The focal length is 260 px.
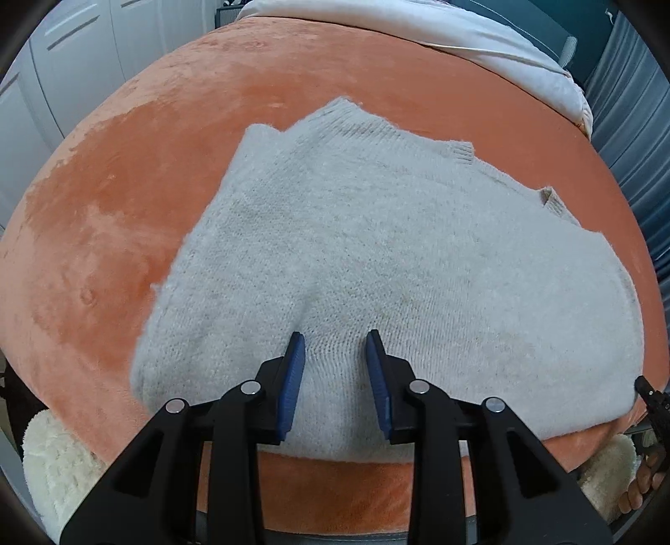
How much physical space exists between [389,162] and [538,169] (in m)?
0.329

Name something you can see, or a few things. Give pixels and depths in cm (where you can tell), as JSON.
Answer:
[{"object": "orange plush bedcover", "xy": [125, 201], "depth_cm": 16.2}, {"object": "white duvet", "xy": [418, 25]}, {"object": "pale grey fuzzy knitted sweater", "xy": [377, 260], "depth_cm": 15.3}]

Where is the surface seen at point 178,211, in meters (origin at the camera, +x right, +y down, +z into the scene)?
(-0.119, -0.047, 0.167)

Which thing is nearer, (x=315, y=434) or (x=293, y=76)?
(x=315, y=434)

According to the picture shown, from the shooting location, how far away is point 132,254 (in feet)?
0.476

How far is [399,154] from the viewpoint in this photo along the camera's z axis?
0.197 metres

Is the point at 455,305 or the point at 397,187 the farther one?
the point at 397,187

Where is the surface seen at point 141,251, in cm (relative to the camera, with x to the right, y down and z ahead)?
(-14.0, -1.6, 14.8)

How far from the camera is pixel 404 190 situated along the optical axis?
18.1cm

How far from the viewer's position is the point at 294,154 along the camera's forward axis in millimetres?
165

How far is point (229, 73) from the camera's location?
0.279 m

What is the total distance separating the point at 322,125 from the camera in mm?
184

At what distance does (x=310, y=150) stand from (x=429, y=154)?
0.114 m

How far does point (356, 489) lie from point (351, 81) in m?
0.455

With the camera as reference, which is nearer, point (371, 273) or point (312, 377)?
point (312, 377)

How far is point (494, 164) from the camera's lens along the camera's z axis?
10.42 inches

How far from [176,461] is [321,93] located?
14.29 inches

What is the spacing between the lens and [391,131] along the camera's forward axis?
205 mm
